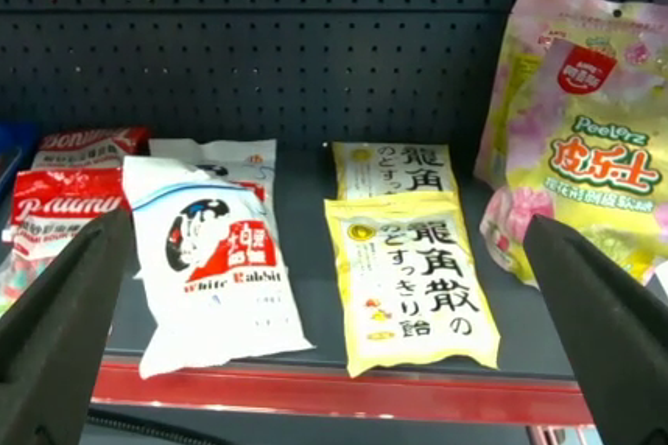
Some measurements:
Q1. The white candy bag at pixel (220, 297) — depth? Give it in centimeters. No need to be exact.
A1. Roughly 35 centimeters.

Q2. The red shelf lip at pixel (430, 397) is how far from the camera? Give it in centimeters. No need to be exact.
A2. Maybe 35 centimeters.

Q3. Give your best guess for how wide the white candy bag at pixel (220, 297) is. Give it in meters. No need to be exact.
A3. My estimate is 0.10 meters.

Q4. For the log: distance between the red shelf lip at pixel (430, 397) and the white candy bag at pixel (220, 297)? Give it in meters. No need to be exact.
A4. Best guess: 0.16 meters.

